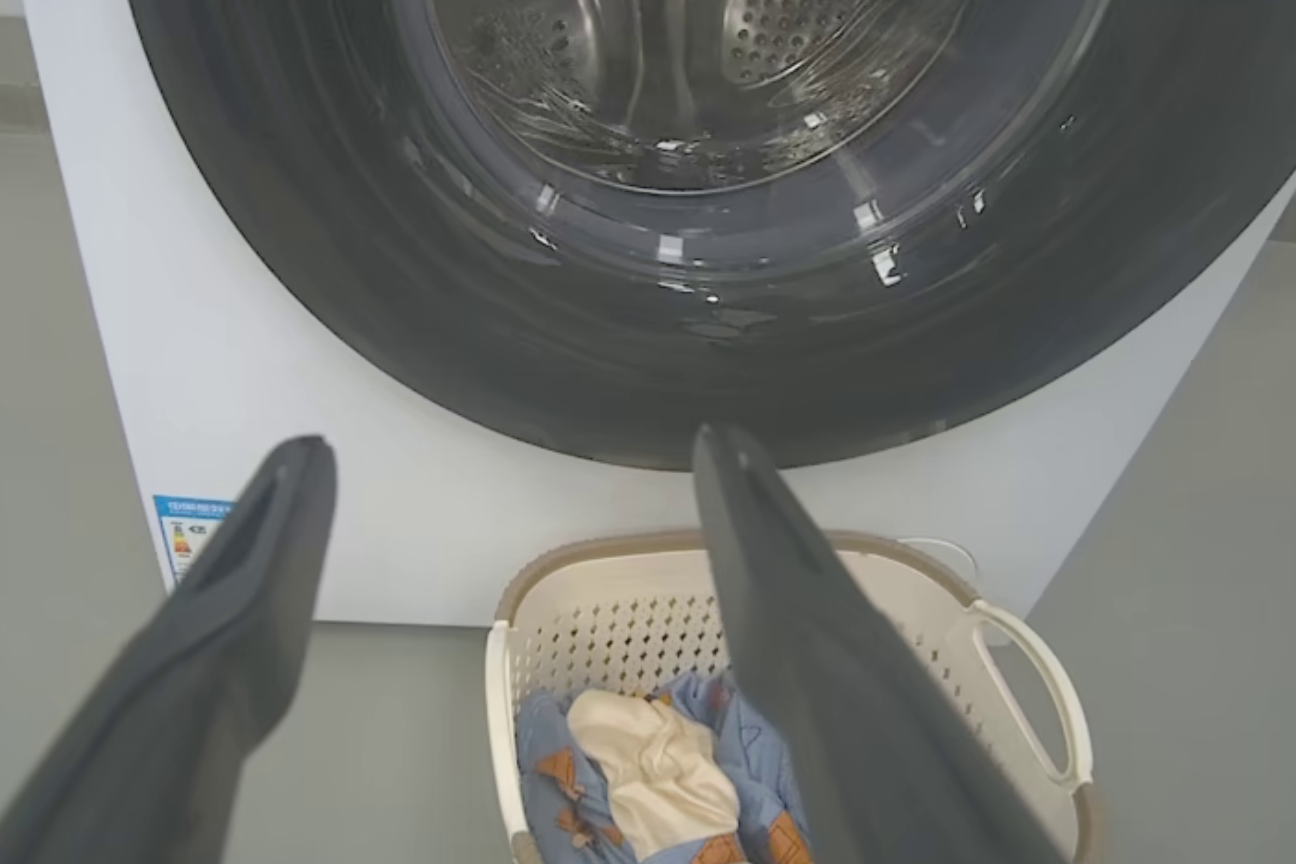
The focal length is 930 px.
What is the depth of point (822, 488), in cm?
54.5
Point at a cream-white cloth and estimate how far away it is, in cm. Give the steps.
Position in the image: (643, 743)
Opposite edges: (608, 787), (713, 735)
Apparent span = √((713 - 608)² + (787 - 735)²) = 117 px
Physical span ≈ 6.2 cm
Distance from the camera = focal length · physical span / apparent span = 930 · 6.2 / 117 = 49.3 cm
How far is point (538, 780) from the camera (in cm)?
48.8
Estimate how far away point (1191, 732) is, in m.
0.614
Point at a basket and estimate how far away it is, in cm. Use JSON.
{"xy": [610, 613], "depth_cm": 55.9}
